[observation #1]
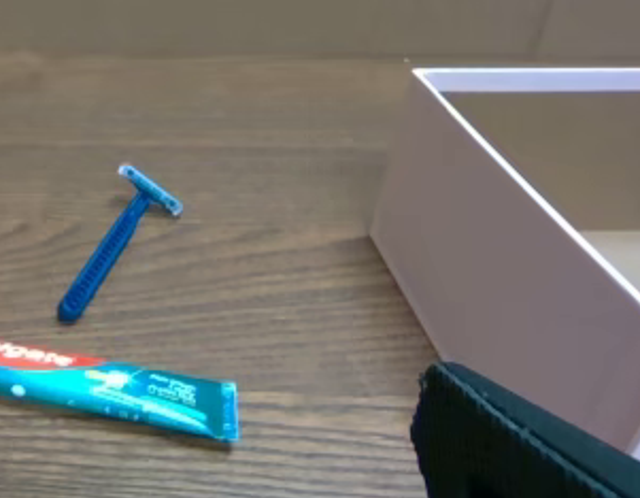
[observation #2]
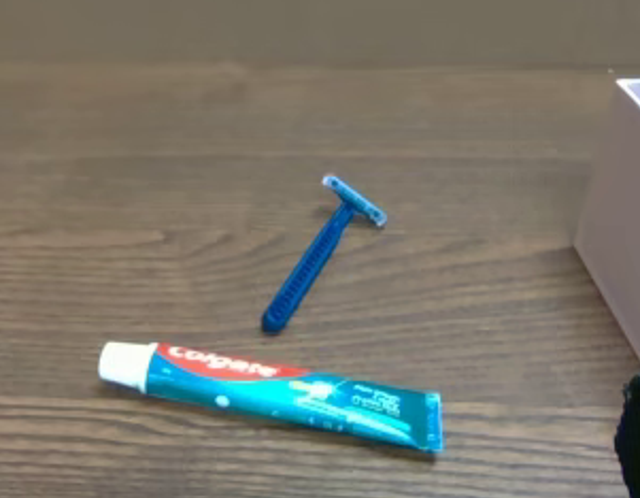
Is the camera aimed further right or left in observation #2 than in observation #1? left
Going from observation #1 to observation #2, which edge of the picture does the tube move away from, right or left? left
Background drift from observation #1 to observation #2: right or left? right
